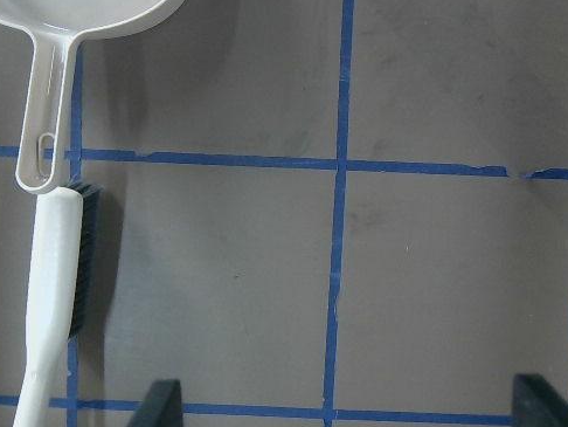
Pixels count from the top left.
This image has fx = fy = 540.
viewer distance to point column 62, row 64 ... 44.8 centimeters
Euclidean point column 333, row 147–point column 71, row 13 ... 26.5 centimeters
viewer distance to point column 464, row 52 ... 47.6 centimeters
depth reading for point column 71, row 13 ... 48.8 centimeters
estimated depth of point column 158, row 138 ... 49.9 centimeters
